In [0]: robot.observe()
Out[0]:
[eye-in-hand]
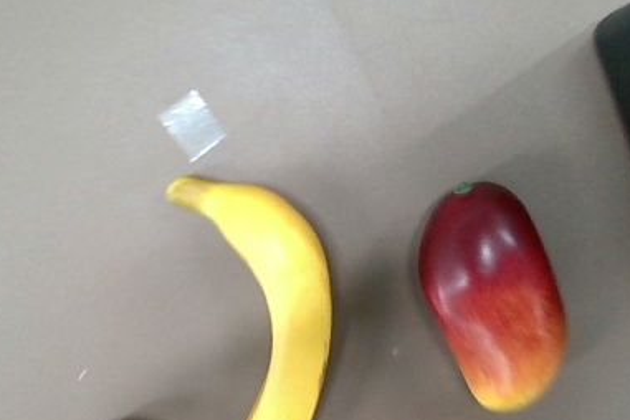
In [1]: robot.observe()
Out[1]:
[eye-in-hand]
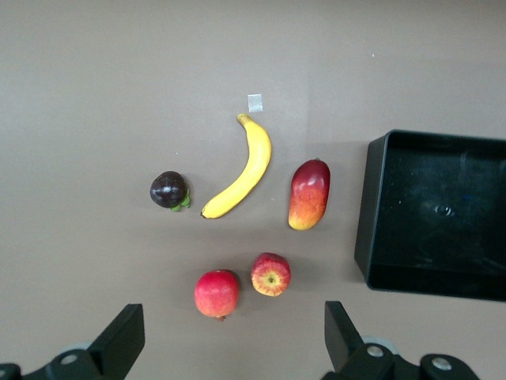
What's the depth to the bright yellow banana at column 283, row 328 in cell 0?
approx. 340 mm

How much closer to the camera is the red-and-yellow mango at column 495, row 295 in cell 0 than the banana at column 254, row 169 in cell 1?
207 mm

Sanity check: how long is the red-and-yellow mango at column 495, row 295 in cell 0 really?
approx. 112 mm

